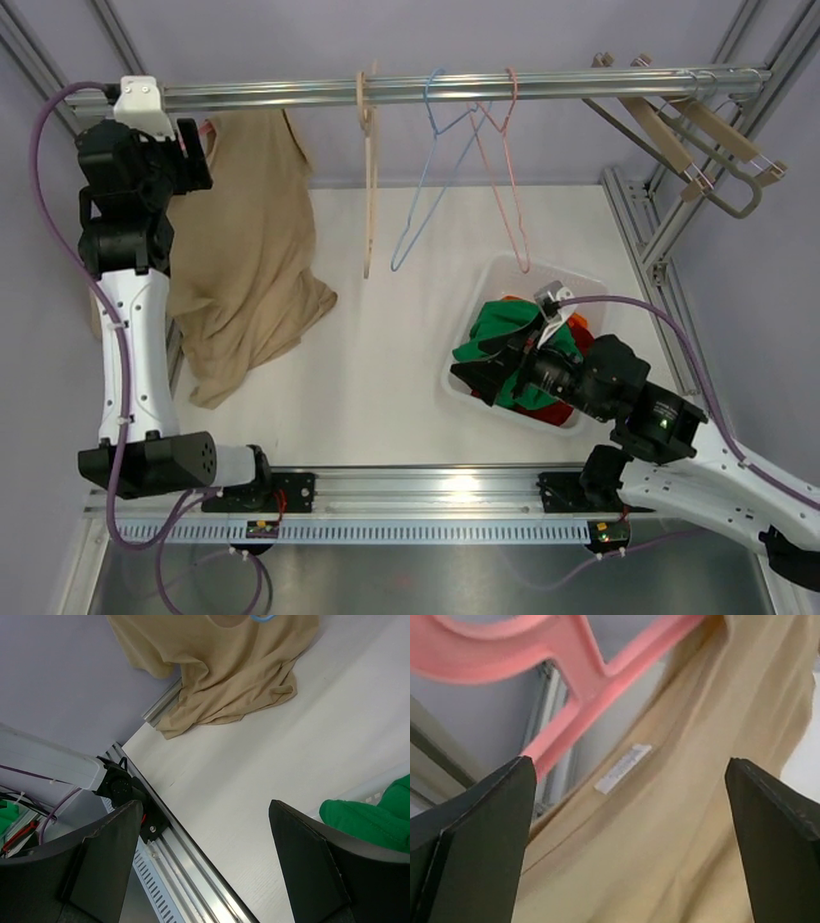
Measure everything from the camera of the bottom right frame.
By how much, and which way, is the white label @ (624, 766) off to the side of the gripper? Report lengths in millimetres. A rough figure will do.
Roughly 5 millimetres left for the white label @ (624, 766).

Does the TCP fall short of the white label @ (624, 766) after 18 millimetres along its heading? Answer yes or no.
Yes.

